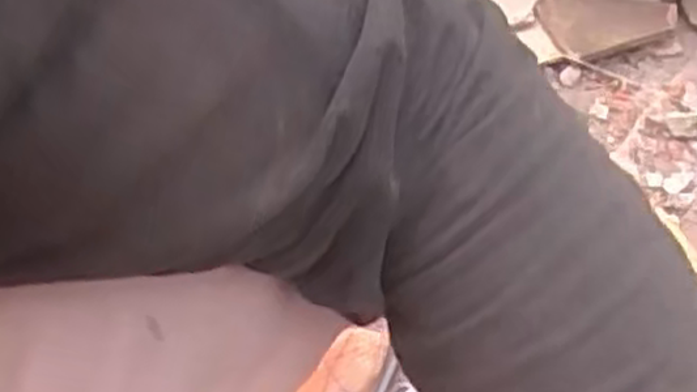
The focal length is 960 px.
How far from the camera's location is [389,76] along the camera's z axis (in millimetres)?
222

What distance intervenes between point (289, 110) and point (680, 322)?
114 millimetres

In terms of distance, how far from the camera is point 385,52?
22.3cm

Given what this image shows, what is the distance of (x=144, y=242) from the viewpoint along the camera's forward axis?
205 mm

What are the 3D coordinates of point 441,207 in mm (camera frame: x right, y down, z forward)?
(24, 3, 247)

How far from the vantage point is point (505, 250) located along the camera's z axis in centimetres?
24.2

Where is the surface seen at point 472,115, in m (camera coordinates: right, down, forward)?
(0.032, -0.021, 0.246)

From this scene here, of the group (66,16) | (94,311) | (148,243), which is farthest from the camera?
(94,311)

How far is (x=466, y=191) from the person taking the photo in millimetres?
244

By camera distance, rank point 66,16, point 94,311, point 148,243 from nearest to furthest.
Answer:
point 66,16 → point 148,243 → point 94,311

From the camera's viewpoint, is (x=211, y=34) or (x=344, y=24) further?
(x=344, y=24)

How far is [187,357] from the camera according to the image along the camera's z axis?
26.8 cm

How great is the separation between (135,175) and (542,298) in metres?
0.106

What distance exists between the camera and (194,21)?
0.203 m

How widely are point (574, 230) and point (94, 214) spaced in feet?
0.377

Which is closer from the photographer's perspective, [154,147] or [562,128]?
[154,147]

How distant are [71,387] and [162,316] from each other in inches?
1.07

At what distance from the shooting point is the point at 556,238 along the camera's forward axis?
238 millimetres

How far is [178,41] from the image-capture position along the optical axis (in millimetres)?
200

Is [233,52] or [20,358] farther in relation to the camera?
[20,358]

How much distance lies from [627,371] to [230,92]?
0.120m

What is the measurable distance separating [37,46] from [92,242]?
0.043 m

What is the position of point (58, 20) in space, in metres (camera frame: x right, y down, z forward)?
(-0.054, -0.033, 0.185)
